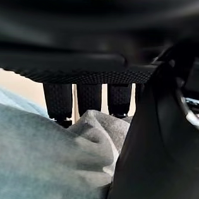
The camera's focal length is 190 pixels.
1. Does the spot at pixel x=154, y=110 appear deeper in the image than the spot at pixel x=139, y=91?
No.
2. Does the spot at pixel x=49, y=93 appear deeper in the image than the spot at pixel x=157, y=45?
Yes.
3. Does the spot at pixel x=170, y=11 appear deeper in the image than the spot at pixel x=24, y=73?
No.
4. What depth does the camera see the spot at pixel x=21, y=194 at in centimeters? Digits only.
9.6
